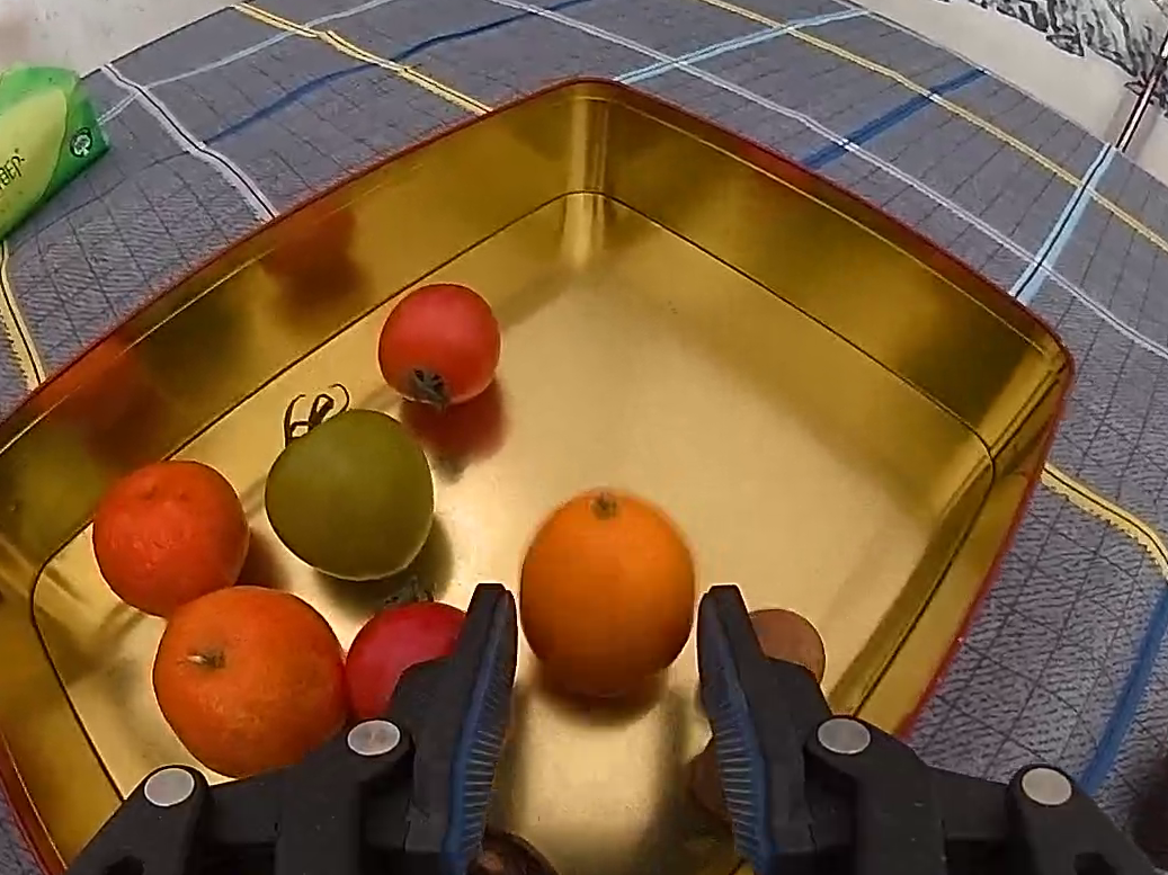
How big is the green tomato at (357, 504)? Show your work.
Physical size ≈ 3.7 cm
Edges: (309, 431), (403, 572)
Size in pixels = sqrt((403 - 309)^2 + (572 - 431)^2) = 169 px
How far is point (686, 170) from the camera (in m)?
0.21
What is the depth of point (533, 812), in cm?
12.8
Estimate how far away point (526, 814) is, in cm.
12.8
